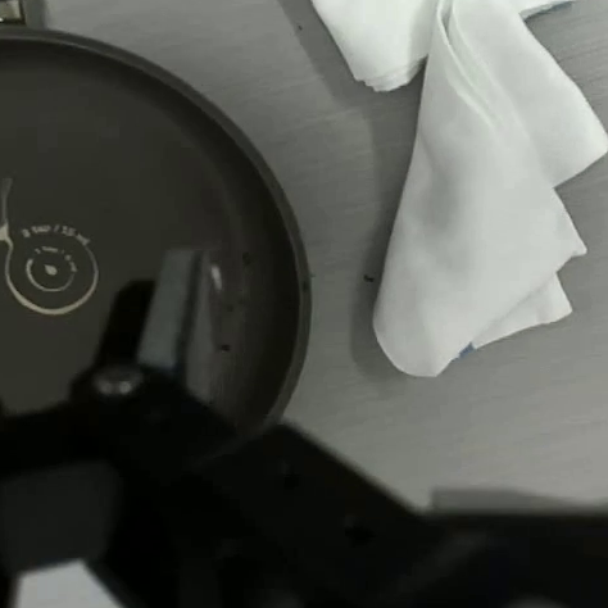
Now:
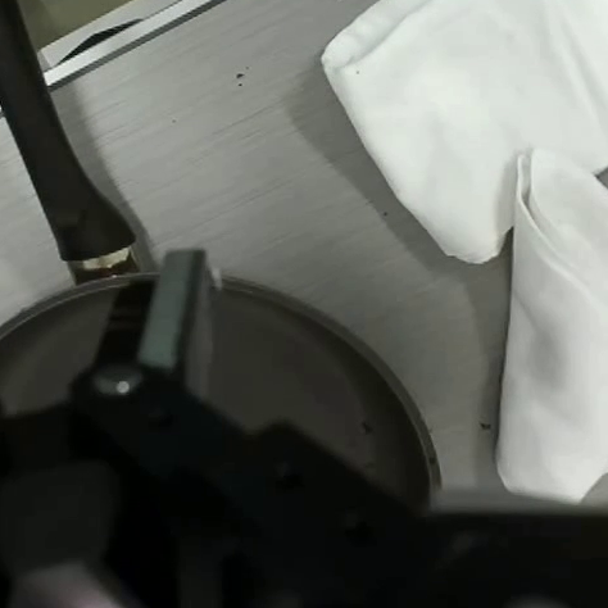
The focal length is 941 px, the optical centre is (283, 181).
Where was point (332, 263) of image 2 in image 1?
[237, 73]
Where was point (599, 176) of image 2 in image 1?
[526, 19]
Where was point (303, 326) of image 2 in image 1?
[195, 135]
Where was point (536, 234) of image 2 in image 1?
[451, 59]
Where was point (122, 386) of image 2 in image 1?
on the gripper
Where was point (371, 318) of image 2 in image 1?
[268, 141]
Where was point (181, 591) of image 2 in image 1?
on the gripper
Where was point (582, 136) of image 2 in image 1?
out of view
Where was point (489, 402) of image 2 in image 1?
[376, 252]
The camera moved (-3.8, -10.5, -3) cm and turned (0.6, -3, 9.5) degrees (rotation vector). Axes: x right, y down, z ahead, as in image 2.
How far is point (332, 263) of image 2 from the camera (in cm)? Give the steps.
Same point in image 1: (237, 73)
Lens distortion: small
Without the rotation = (237, 73) rotated by (-0.6, 3, -9.5) degrees = (270, 88)
Disparity in y = 88 − 263 = -175 px
Pixels from centre = 88 − 181 = -93 px
Depth = (focal length × move down − pixels from centre × move ahead) ÷ disparity = (941 × (-10.5) − (-93) × (-3)) ÷ (-175) = (-9880.5 − 279) ÷ (-175) = -10159.5 ÷ (-175) = 58.1 cm
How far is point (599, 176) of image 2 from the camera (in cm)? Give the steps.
Same point in image 1: (526, 19)
Lens distortion: small
Without the rotation = (526, 19) rotated by (-0.6, 3, -9.5) degrees = (549, -16)
Disparity in y = -16 − 176 = -192 px
Pixels from centre = -16 − 181 = -197 px
Depth = (focal length × move down − pixels from centre × move ahead) ÷ disparity = (941 × (-10.5) − (-197) × (-3)) ÷ (-192) = (-9880.5 − 591) ÷ (-192) = -10471.5 ÷ (-192) = 54.5 cm
